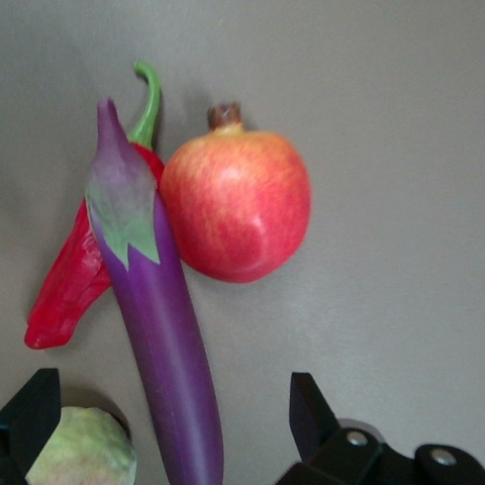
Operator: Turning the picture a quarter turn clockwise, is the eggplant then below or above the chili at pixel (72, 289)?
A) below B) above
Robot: A
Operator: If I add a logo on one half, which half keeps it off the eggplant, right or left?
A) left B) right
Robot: B
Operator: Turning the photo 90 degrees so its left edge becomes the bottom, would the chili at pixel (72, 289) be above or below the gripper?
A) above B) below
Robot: B
